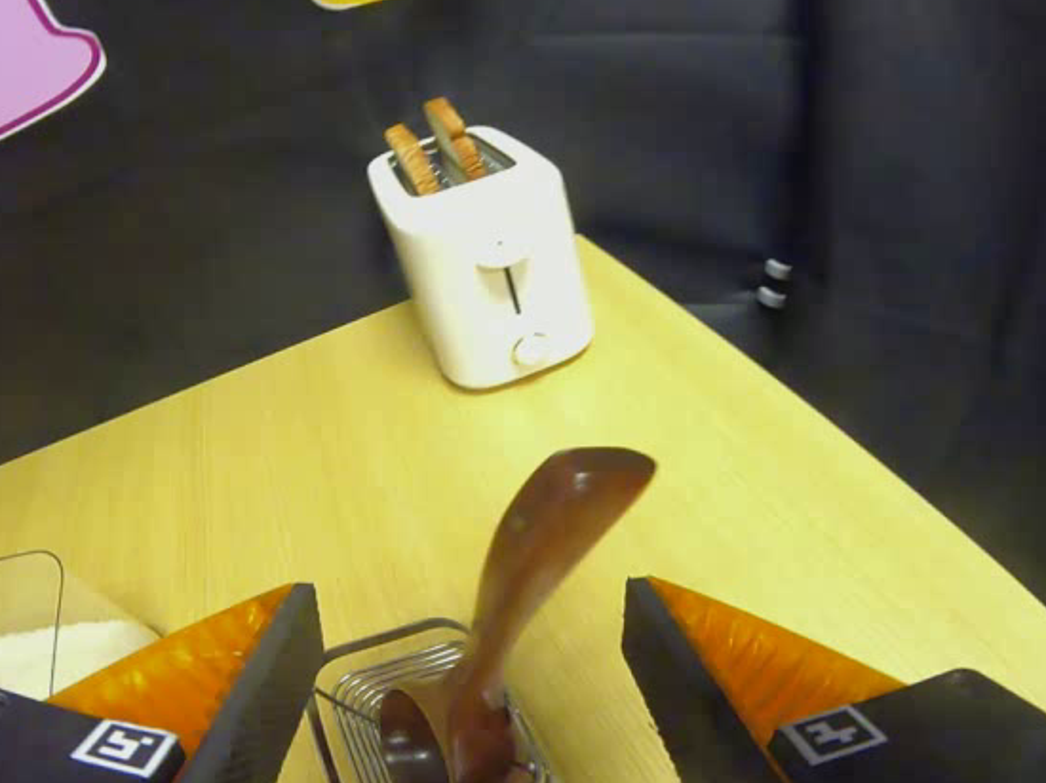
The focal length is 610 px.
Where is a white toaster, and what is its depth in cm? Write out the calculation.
Location: (482, 236)
Endpoints: (407, 282), (571, 222)
Apparent size = √((571 − 407)² + (282 − 222)²) = 175 px
True size ≈ 12.2 cm
Depth = focal length × true size ÷ apparent size = 610 × 12.2 ÷ 175 = 42.5 cm
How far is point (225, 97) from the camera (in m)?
0.41
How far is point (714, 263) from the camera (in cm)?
64.6
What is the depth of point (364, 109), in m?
0.47
